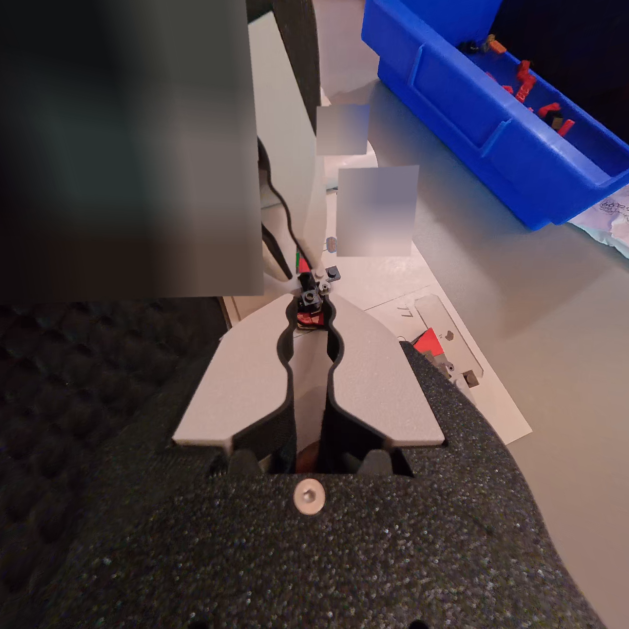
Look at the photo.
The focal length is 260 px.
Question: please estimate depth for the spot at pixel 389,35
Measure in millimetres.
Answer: 184 millimetres.

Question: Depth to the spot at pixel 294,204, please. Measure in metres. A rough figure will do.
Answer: 0.11 metres.

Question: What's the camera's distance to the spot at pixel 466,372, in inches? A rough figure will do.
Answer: 5 inches.

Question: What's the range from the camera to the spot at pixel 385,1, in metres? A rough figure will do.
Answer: 0.18 metres.

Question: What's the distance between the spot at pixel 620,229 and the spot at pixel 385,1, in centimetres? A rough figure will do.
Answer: 22 centimetres.

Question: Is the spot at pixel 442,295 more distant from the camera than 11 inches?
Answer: No.

